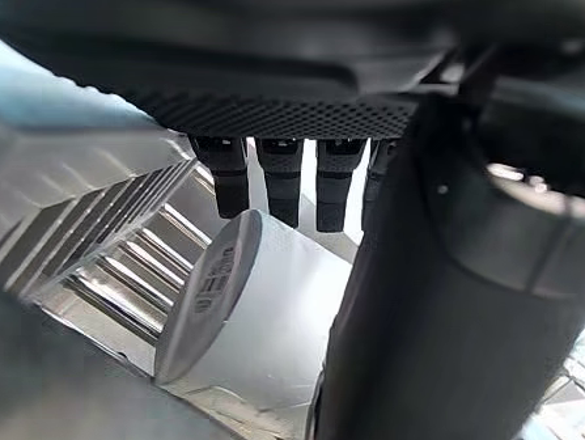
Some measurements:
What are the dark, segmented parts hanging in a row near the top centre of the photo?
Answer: They appear to be the fingers of a robotic hand or gripper.
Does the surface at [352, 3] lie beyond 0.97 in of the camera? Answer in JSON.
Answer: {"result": true}
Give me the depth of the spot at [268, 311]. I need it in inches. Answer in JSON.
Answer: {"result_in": 4.0}
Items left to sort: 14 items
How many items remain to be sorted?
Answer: 14 items
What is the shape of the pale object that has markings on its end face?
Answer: It is roughly cylindrical, with a rounded end face.
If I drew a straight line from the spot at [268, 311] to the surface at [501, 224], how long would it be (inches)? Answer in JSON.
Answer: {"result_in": 2.7}
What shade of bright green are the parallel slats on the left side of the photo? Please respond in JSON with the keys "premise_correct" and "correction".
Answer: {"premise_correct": false, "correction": "The slats are not bright green; they are silver-grey."}
